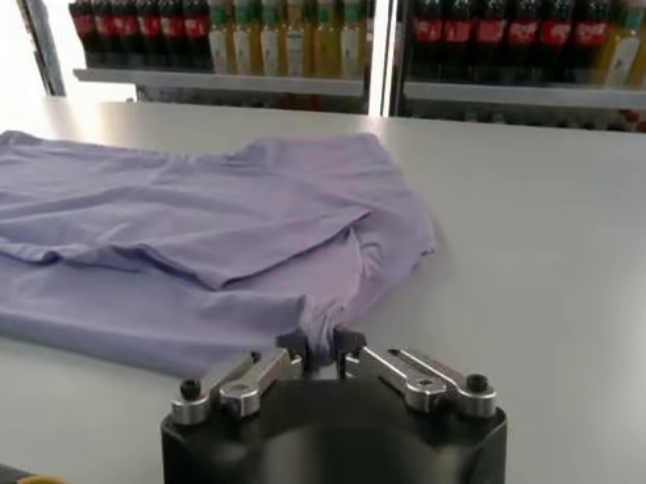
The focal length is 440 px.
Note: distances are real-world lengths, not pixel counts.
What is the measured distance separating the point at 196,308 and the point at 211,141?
0.349m

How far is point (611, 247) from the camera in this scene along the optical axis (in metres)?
0.371

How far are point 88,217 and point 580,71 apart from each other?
111.6cm

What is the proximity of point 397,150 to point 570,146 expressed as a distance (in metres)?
0.218

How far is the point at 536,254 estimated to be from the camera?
36.3 cm

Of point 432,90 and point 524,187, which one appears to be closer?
point 524,187

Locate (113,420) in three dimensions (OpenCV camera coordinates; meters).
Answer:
(-0.114, 0.097, 0.232)

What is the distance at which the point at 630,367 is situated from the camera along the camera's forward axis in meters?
0.265

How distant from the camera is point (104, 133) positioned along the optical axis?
0.603m

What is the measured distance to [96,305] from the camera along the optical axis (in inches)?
11.40

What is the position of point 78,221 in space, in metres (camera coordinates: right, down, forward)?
(-0.218, -0.018, 0.379)

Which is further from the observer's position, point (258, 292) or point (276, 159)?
point (276, 159)

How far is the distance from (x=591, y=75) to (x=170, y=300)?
3.734ft

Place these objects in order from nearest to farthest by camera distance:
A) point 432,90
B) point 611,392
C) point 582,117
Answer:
point 611,392 < point 432,90 < point 582,117

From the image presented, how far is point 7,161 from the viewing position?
1.694 ft

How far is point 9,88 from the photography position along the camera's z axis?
84.45 inches

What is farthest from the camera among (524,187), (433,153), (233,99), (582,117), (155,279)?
(233,99)

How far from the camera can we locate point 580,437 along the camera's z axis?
0.226 meters

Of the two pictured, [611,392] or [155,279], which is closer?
[611,392]

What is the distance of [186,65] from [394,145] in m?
0.921

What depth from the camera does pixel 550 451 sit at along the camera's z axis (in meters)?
0.220

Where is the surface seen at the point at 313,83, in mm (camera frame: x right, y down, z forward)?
(-26, -417, 1152)

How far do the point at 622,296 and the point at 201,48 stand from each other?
119.8 cm
